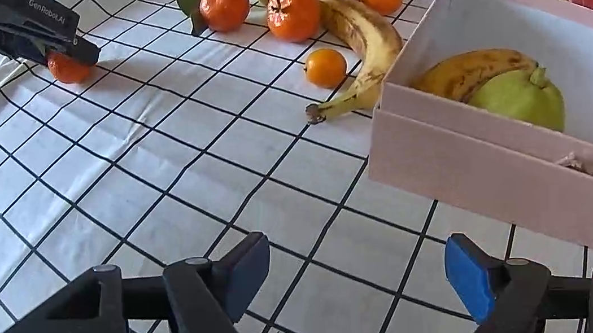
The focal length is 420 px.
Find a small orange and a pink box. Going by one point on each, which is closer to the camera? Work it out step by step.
Small orange: pixel (326, 69), depth ≈ 29.3 cm
Pink box: pixel (520, 167), depth ≈ 19.8 cm
Compare the depths: 19.8 < 29.3
Answer: pink box
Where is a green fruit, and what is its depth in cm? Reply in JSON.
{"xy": [520, 100], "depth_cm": 20.5}
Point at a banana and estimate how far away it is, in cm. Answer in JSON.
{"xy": [470, 74], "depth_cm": 27.1}
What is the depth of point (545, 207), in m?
0.207
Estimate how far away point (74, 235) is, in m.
0.196
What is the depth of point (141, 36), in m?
0.356
